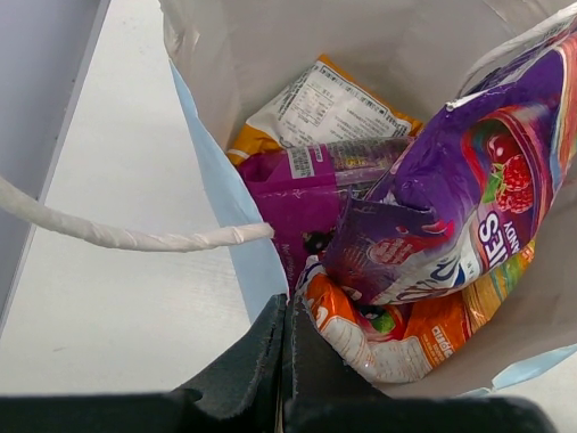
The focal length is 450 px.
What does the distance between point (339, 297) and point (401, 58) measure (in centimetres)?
19.1

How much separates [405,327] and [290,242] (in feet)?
0.239

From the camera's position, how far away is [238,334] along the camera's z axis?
37.2cm

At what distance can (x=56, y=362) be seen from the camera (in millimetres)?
368

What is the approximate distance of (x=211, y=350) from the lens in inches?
14.51

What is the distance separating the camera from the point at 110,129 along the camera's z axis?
16.60 inches

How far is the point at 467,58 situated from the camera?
0.257m

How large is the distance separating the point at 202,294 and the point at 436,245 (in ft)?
0.900

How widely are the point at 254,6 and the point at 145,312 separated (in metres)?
0.259

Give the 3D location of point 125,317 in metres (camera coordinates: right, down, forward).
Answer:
(-0.136, 0.085, 0.377)

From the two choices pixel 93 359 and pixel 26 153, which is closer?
pixel 93 359

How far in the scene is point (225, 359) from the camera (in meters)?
0.093

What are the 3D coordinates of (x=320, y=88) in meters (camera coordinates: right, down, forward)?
(0.022, -0.085, 0.298)

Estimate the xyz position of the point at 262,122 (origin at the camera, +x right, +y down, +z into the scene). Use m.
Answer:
(-0.018, -0.064, 0.309)

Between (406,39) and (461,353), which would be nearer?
(461,353)

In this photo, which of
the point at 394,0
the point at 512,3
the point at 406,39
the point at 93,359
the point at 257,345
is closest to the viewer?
the point at 257,345

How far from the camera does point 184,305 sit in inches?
14.91

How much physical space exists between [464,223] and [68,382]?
35.0 centimetres

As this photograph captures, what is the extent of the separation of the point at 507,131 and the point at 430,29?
0.499ft

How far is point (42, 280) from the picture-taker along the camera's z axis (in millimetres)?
386

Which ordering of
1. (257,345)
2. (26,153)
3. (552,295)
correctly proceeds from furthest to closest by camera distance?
(26,153), (552,295), (257,345)

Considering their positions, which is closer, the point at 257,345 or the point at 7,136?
the point at 257,345

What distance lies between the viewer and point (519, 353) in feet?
0.521
